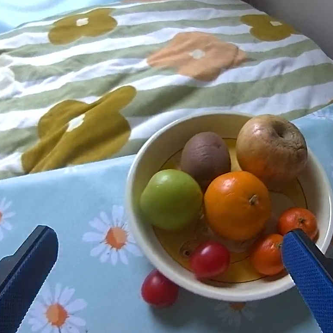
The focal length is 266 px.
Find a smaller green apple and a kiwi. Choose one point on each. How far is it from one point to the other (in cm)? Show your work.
Smaller green apple: at (171, 199), depth ~ 20.9 cm
Kiwi: at (206, 154), depth ~ 24.7 cm
Gap in the image plane ~ 4.8 cm
Depth gap = 24.7 - 20.9 = 3.8 cm
Total distance = sqrt(gap in the image plane**2 + depth gap**2) = sqrt(4.8**2 + 3.8**2) = 6.1 cm
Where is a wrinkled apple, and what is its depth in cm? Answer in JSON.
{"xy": [272, 150], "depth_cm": 22.0}
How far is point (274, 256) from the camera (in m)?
0.192
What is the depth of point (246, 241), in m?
0.230
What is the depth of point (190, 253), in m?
0.225
